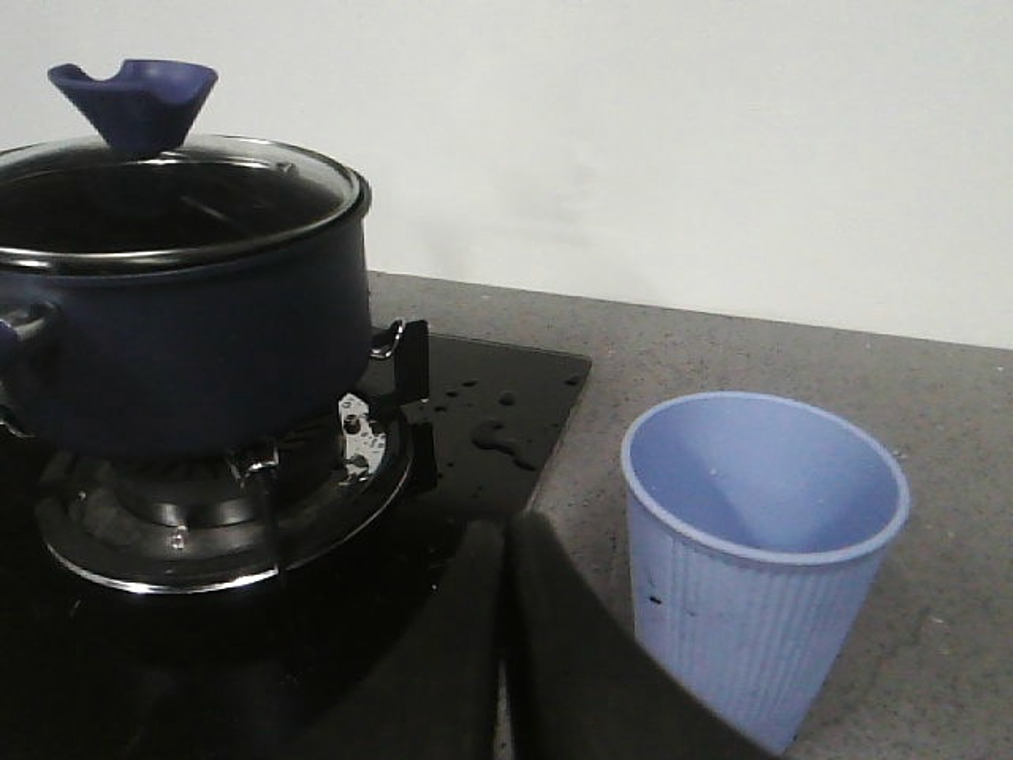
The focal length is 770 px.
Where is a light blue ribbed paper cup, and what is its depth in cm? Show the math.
Location: (760, 554)
Edge pixels: (629, 496), (858, 611)
Size in the image = sqrt((858 - 629)^2 + (611 - 496)^2) = 256 px
Real size ≈ 7.4 cm
Depth = focal length * real size / size in the image = 770 * 7.4 / 256 = 22.3 cm
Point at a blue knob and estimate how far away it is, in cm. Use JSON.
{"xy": [135, 103], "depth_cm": 30.7}
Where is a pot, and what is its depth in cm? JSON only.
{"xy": [176, 339], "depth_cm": 28.6}
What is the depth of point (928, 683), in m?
0.293
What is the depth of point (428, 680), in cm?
7.2
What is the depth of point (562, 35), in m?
0.518
